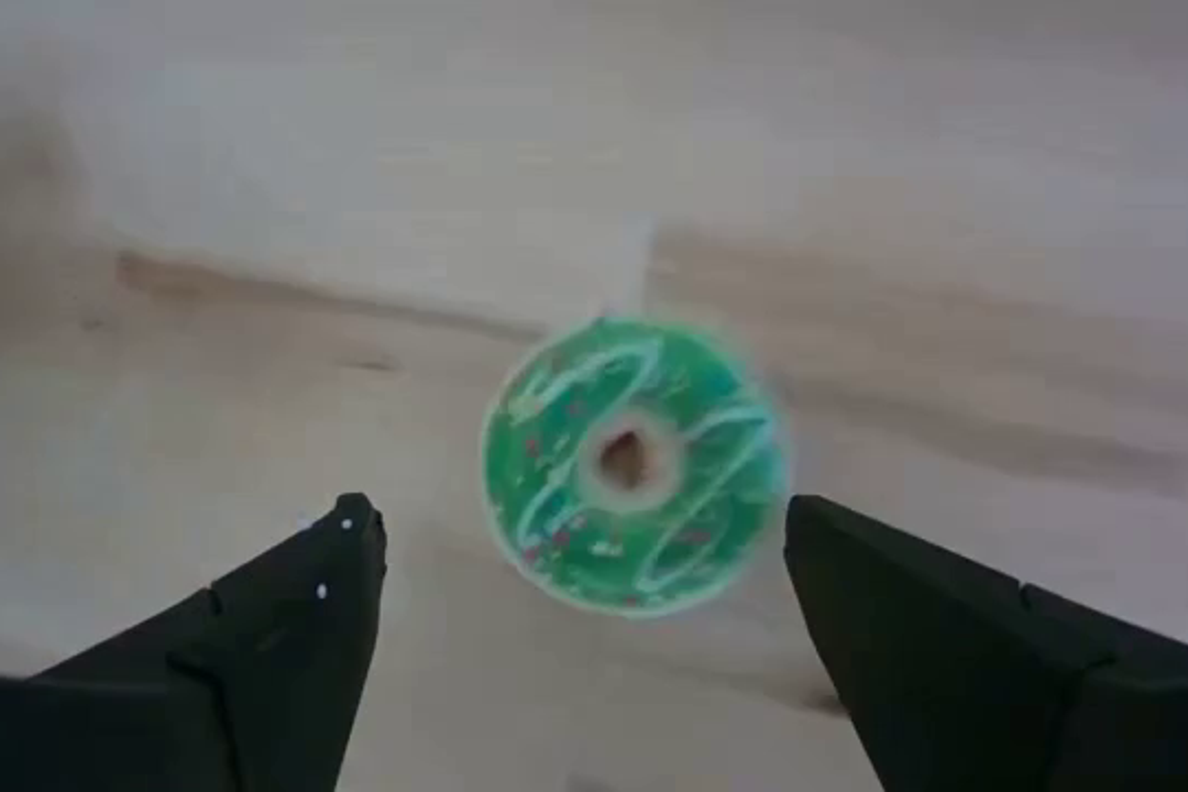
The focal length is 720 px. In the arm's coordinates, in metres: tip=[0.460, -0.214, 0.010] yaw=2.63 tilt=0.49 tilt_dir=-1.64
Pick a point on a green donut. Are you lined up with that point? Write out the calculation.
Green donut: at (636, 485)
Going straight down, the gripper lands at: (590, 520)
Offset right in the picture ≈ 0.007 m
Offset up in the picture ≈ 0.005 m
Picture right, in the arm's axes = (cos(yaw), sin(yaw)) = (cos(2.63), sin(2.63)) = (-0.872, 0.490)
Picture up, in the arm's axes = (-sin(yaw), cos(yaw)) = (-0.490, -0.872)
Move = offset right × picture right + offset up × picture up = 0.007 × (-0.872, 0.490) + 0.005 × (-0.490, -0.872) = (-0.009, -0.001) m
New position = tip + move = (0.460, -0.214) + (-0.009, -0.001) = (0.451, -0.215) m
Distance to move = √((-0.009)² + (-0.001)²) = 0.009 m
Lined up (within 0.02 m)? 0.009 < 0.02, so yes
